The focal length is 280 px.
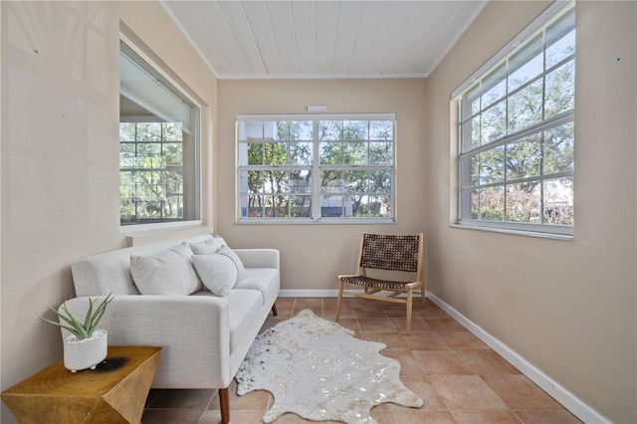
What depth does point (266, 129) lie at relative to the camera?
349 centimetres

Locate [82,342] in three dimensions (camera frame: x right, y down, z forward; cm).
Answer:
(-94, 52, 110)

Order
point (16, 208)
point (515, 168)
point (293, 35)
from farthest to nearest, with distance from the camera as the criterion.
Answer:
point (293, 35), point (515, 168), point (16, 208)

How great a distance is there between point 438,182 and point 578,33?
5.89 feet

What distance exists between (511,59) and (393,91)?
148 cm

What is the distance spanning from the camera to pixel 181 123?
2787mm

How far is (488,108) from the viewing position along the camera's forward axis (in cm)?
236

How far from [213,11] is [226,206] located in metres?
1.99

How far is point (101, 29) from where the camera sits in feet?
5.41

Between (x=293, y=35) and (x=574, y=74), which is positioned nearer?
(x=574, y=74)

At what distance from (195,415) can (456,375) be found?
1.59m

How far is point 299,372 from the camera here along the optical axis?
1.81 meters

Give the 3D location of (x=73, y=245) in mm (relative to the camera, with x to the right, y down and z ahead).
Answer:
(-1311, 178, 1478)

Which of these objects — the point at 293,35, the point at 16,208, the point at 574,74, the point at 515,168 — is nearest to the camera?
the point at 16,208

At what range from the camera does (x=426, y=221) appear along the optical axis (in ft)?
11.3

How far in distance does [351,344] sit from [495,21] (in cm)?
275

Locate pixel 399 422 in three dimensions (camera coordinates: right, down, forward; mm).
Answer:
(413, 1071, 1406)

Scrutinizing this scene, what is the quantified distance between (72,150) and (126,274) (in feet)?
2.38

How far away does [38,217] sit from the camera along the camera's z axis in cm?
129

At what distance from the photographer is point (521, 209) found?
1.98 meters

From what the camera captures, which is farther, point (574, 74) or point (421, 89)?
point (421, 89)

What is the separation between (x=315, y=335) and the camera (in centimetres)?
235

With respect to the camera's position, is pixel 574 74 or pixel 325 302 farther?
pixel 325 302
